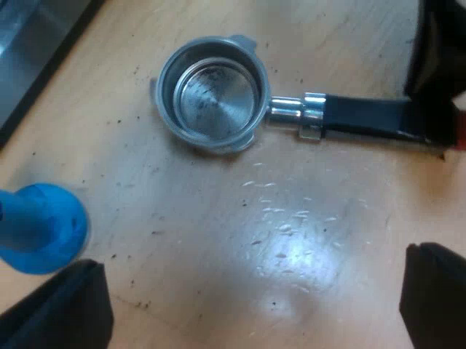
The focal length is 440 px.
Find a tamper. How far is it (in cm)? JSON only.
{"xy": [39, 229], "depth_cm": 21.7}
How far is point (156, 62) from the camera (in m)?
0.275
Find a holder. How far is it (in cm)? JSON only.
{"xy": [211, 94], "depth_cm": 26.8}
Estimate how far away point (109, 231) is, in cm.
25.1
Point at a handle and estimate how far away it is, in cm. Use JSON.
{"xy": [364, 116], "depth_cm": 24.8}
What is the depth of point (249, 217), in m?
0.253
